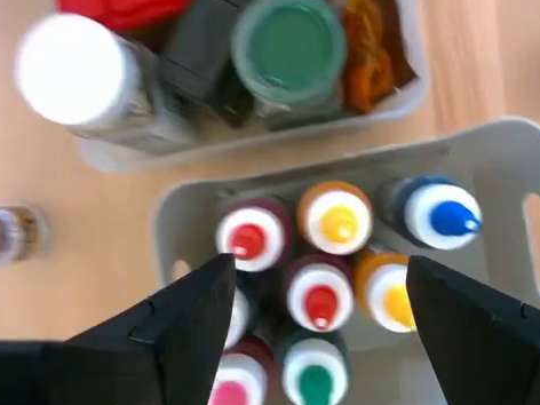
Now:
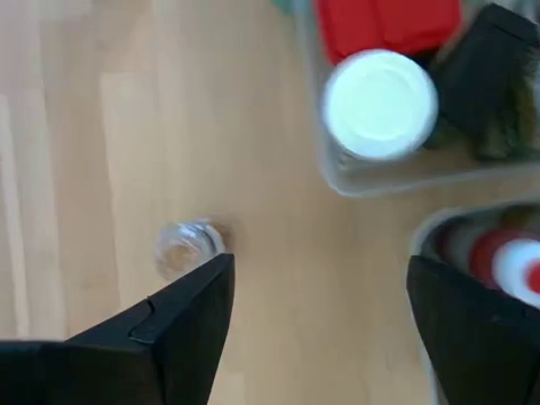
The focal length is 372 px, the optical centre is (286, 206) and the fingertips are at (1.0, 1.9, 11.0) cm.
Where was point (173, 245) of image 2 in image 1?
out of view
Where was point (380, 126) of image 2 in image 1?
[74, 88]
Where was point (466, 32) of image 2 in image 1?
[193, 1]
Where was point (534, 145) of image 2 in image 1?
[260, 113]
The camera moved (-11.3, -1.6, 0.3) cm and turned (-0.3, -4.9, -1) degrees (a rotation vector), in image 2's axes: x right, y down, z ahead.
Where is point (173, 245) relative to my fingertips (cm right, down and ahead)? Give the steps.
Same point in image 1: out of view, so can't triangulate
Depth by eye: about 22.3 cm
Right of the camera = (x - centre x) * depth / focal length = (173 - 286) * 22.3 / 372 = -6.8 cm
Down from the camera = (y - centre y) * depth / focal length = (245 - 206) * 22.3 / 372 = 2.3 cm
From the fingertips = (right, down, depth) - fingertips = (-6.8, 2.3, 22.3) - (1.0, 1.9, 11.0) = (-7.8, 0.4, 11.3) cm
If I closed now, would that point be between the fingertips? no
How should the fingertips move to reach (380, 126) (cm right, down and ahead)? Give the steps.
Same point in image 1: (74, 88)
Lens distortion: small
Corrected for the turn = (74, 88) rotated by (0.3, 4.9, 1) degrees = (116, 88)
Shift in x = 116 - 380 = -264 px
Pixels from centre = 116 - 286 = -170 px
Depth = (focal length * move right - pixels from centre * move ahead) / shift = (372 * (-11.3) - (-170) * 0.3) / (-264) = (-4203.6 - (-51)) / (-264) = -4152.6 / (-264) = 15.7 cm
Right of the camera = (x - centre x) * depth / focal length = (380 - 286) * 15.7 / 372 = 4.0 cm
Down from the camera = (y - centre y) * depth / focal length = (126 - 206) * 15.7 / 372 = -3.4 cm
From the fingertips = (right, down, depth) - fingertips = (4.0, -3.4, 15.7) - (1.0, 1.9, 11.0) = (3.0, -5.3, 4.7) cm
If I closed now, would that point be between the fingertips? no
